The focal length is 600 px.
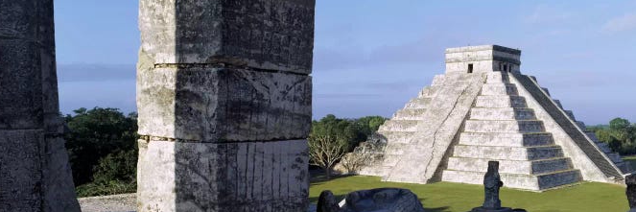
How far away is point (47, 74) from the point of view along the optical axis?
22.7 ft

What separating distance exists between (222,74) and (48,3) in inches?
151

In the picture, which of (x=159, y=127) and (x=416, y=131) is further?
(x=416, y=131)

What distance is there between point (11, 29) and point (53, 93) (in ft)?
3.82

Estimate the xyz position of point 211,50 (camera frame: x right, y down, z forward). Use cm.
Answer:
(-71, -37, 396)

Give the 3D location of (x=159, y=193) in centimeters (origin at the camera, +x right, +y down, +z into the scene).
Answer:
(-112, 62, 423)

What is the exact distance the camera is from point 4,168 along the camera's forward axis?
594cm

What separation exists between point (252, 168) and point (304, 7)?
1333mm

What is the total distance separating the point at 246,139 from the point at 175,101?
550mm

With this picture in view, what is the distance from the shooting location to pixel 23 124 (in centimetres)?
606

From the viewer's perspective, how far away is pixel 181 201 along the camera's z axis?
4101 millimetres

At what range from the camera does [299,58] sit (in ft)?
15.0

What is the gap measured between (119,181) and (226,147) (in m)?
18.2

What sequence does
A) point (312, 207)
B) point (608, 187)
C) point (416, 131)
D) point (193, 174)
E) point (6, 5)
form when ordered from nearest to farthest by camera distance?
point (193, 174) → point (6, 5) → point (312, 207) → point (608, 187) → point (416, 131)

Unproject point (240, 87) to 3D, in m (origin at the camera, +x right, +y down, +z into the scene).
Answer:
(-0.53, -0.12, 4.07)

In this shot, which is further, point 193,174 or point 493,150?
point 493,150

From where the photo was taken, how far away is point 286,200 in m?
4.46

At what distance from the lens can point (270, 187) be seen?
4.33 metres

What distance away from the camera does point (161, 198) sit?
422cm

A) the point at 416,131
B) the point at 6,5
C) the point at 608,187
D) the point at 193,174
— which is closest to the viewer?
the point at 193,174

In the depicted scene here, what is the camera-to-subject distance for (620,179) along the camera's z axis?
26.3 metres

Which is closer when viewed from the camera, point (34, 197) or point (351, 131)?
point (34, 197)

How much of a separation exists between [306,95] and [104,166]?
1819 centimetres
